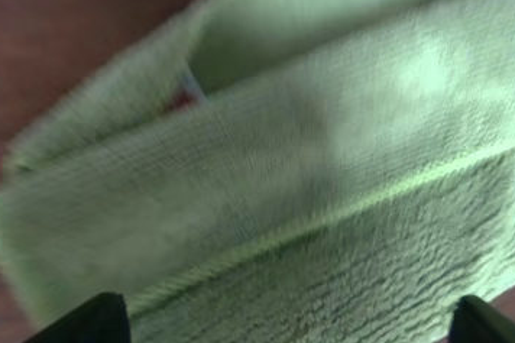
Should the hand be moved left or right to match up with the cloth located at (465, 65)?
right
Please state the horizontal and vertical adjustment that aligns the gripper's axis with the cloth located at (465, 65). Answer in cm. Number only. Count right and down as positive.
5.8, -3.1
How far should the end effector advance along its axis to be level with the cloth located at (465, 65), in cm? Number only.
7.6
